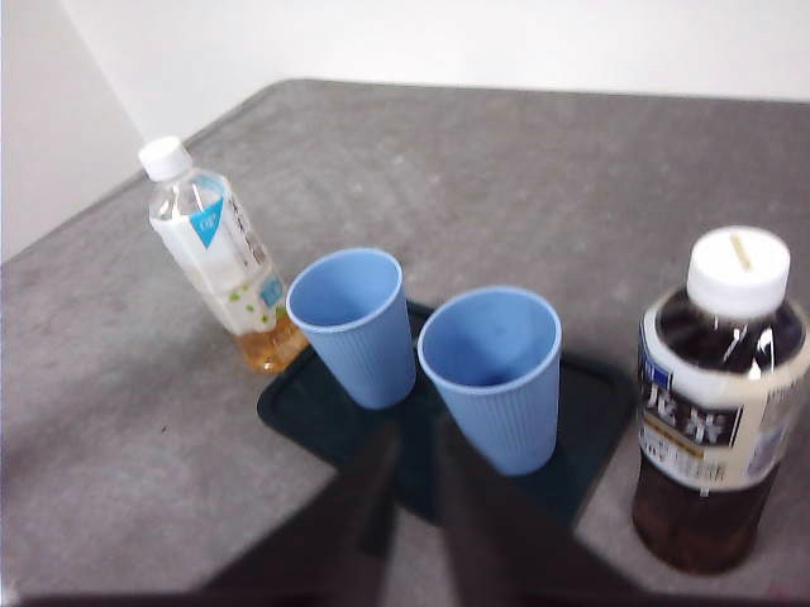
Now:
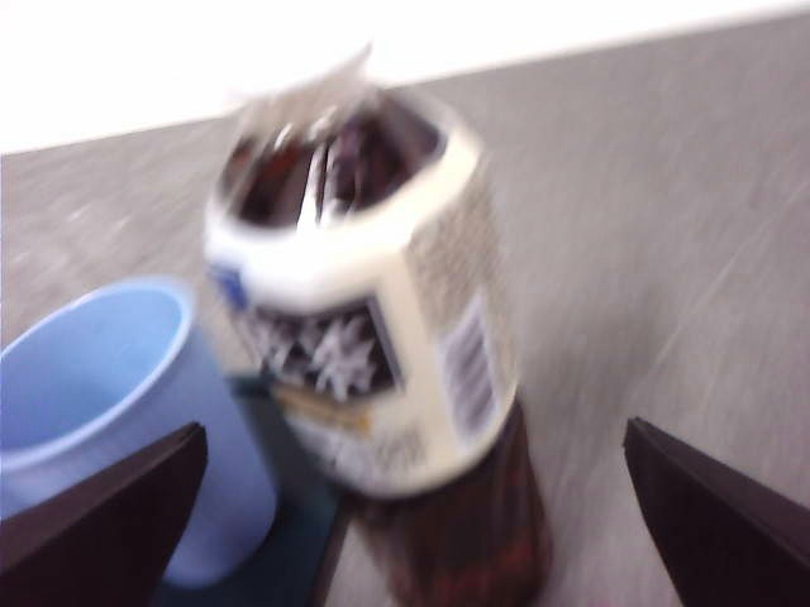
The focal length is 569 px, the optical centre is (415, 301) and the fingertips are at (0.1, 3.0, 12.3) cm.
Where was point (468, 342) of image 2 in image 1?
[775, 434]
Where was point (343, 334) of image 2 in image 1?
[716, 418]
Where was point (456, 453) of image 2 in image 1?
[741, 481]
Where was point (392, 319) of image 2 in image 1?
[745, 420]
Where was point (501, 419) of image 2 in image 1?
[769, 470]
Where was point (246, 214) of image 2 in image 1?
[681, 351]
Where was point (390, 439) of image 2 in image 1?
[709, 463]
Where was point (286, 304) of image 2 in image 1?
[693, 399]
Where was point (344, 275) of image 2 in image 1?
[731, 398]
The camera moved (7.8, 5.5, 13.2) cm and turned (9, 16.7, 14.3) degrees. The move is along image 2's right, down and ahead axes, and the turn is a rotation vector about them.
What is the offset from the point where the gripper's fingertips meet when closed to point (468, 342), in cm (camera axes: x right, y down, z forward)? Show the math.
Match in image 1: (775, 434)
Lens distortion: small
Without the rotation = (775, 434) rotated by (-9, -16.7, -14.3) degrees = (612, 441)
Parallax in x = 612 − 468 = 144 px
Pixels from centre = 612 − 415 = 197 px
Depth = (focal length × move right − pixels from centre × move ahead) / parallax = (569 × 7.8 − 197 × 13.2) / 144 = (4438.2 − 2600.4) / 144 = 1837.8 / 144 = 12.8 cm
Right of the camera = (x − centre x) × depth / focal length = (468 − 415) × 12.8 / 569 = 1.2 cm
Down from the camera = (y − centre y) × depth / focal length = (342 − 301) × 12.8 / 569 = 0.9 cm
From the fingertips = (right, down, depth) − fingertips = (1.2, 0.9, 12.8) − (0.1, 3.0, 12.3) = (1.1, -2.1, 0.5) cm
Between the fingers? maybe
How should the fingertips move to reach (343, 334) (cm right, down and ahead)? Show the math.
Match in image 1: (716, 418)
Lens distortion: small
Without the rotation = (716, 418) rotated by (-9, -16.7, -14.3) degrees = (563, 442)
Parallax in x = 563 − 343 = 220 px
Pixels from centre = 563 − 415 = 148 px
Depth = (focal length × move right − pixels from centre × move ahead) / parallax = (569 × 7.8 − 148 × 13.2) / 220 = (4438.2 − 1953.6) / 220 = 2484.6 / 220 = 11.3 cm
Right of the camera = (x − centre x) × depth / focal length = (343 − 415) × 11.3 / 569 = -1.4 cm
Down from the camera = (y − centre y) × depth / focal length = (334 − 301) × 11.3 / 569 = 0.7 cm
From the fingertips = (right, down, depth) − fingertips = (-1.4, 0.7, 11.3) − (0.1, 3.0, 12.3) = (-1.5, -2.3, -1.0) cm
Between the fingers? no
